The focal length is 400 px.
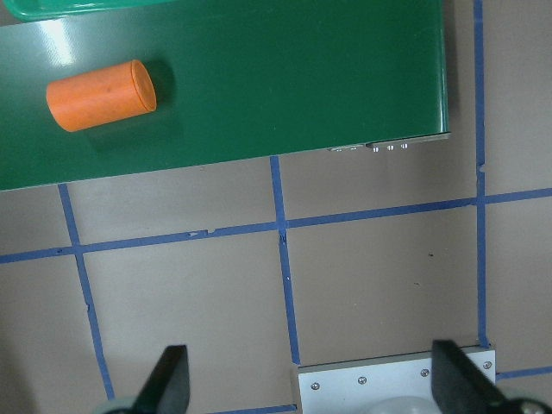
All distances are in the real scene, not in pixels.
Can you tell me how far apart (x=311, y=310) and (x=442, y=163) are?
235 millimetres

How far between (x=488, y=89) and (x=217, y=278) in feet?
1.248

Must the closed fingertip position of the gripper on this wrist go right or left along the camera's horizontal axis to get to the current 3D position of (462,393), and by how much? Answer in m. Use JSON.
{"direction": "right", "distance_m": 0.044}

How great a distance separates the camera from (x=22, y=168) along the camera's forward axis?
1.274 ft

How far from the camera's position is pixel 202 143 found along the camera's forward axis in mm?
385

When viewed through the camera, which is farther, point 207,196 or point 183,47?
point 207,196

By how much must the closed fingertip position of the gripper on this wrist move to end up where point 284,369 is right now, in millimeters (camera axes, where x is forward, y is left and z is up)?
(357, 4, -152)

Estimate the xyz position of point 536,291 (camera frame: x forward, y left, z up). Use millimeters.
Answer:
(499, -324, -106)

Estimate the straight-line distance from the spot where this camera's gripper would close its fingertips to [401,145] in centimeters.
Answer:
28.1

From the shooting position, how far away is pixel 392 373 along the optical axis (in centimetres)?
50.6

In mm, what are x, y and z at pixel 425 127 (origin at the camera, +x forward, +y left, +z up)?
(383, -141, 76)

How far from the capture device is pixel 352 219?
47.6 centimetres

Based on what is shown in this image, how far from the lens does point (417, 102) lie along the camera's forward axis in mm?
379

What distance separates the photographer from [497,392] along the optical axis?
11.2 centimetres

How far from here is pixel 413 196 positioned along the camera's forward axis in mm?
472

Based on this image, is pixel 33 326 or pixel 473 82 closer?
pixel 473 82

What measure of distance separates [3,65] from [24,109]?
44mm

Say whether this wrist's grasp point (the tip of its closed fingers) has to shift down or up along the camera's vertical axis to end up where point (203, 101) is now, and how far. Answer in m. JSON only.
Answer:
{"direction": "up", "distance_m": 0.157}

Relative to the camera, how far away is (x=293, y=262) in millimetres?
486

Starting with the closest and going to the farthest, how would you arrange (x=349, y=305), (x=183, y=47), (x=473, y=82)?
1. (x=183, y=47)
2. (x=473, y=82)
3. (x=349, y=305)

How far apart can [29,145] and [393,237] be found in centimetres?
40.2

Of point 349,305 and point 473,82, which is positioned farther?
point 349,305

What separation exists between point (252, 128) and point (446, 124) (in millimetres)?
186

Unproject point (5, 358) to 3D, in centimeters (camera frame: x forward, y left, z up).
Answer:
(50.9, 34.8, -19.3)

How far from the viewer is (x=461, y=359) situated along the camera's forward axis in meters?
0.128

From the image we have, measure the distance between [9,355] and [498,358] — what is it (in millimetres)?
629

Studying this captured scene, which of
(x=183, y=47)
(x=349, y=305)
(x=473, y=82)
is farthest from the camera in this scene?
(x=349, y=305)
